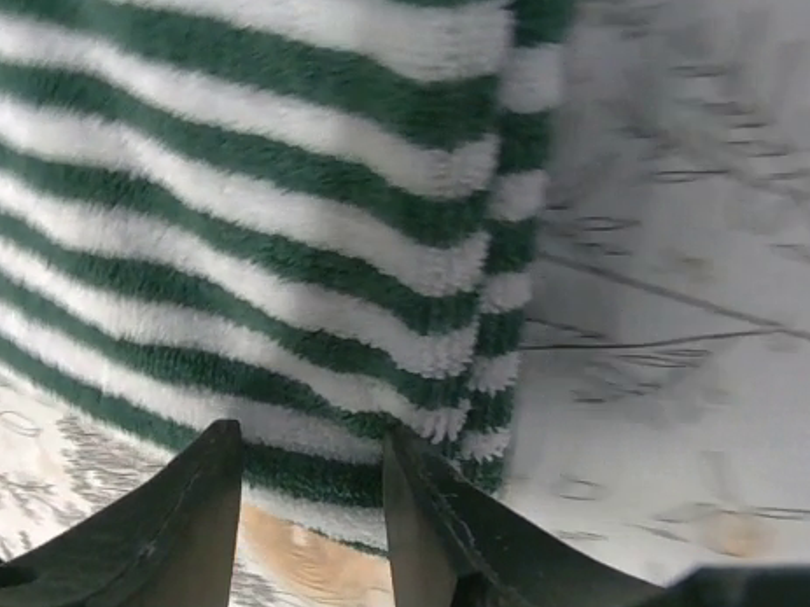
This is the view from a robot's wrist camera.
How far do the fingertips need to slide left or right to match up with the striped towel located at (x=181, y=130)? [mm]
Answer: 24 millimeters left
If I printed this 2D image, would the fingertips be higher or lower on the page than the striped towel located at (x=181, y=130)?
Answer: lower
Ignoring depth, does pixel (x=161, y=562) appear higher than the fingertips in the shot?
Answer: no
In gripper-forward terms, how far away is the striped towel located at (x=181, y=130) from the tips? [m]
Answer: 0.037 meters
